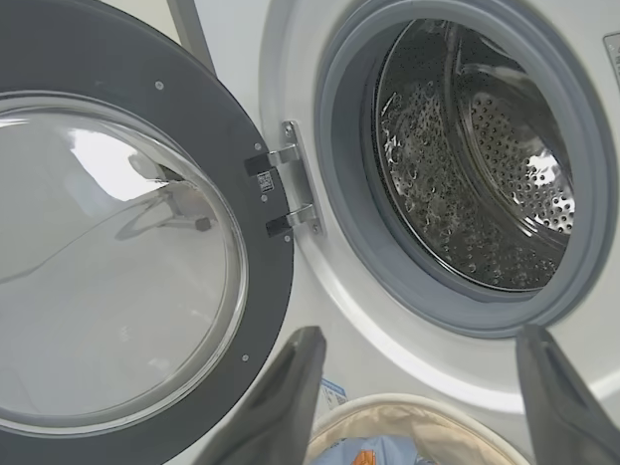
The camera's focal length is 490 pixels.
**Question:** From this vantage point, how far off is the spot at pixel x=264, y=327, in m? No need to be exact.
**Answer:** The depth is 0.59 m.

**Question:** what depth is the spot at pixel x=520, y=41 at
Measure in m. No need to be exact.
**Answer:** Roughly 0.33 m.

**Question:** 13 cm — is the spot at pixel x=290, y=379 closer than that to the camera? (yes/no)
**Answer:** Yes.

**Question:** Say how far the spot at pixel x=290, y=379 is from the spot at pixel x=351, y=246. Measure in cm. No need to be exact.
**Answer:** About 50 cm apart.

